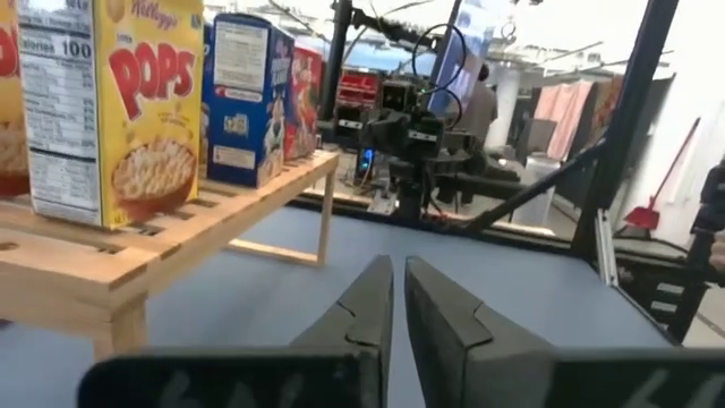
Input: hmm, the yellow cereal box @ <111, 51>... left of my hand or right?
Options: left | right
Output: left
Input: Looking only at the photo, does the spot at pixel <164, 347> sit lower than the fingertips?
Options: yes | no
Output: yes
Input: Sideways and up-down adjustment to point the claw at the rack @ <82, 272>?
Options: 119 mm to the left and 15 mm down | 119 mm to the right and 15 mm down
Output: 119 mm to the left and 15 mm down
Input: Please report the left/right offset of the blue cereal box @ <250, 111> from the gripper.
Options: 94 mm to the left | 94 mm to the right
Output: 94 mm to the left
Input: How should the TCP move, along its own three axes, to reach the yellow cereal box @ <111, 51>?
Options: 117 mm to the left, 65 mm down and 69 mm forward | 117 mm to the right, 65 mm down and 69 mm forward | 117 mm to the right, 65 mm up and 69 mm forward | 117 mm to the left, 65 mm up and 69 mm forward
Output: 117 mm to the left, 65 mm up and 69 mm forward
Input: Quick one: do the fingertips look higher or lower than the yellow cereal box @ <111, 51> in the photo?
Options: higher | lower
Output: lower
